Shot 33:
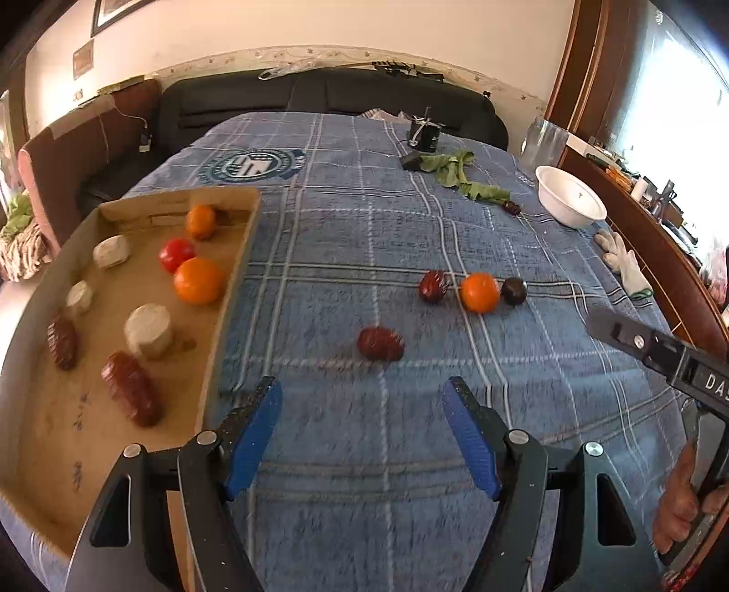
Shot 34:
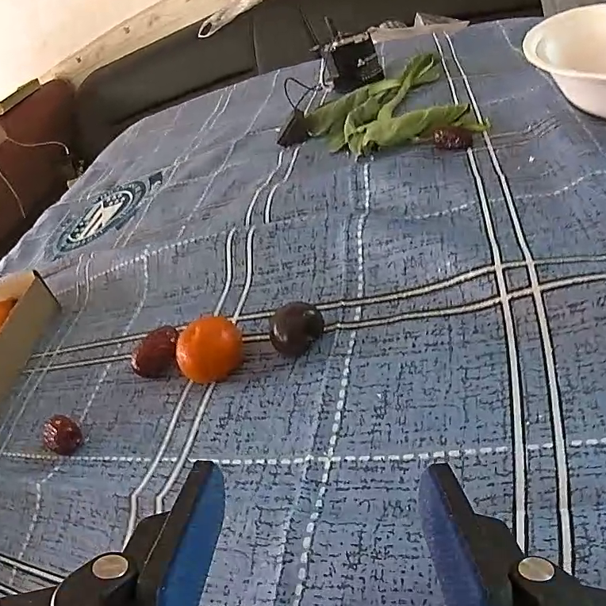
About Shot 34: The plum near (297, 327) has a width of 2.6 cm.
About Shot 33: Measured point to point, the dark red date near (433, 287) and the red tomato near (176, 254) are 19.6 cm apart.
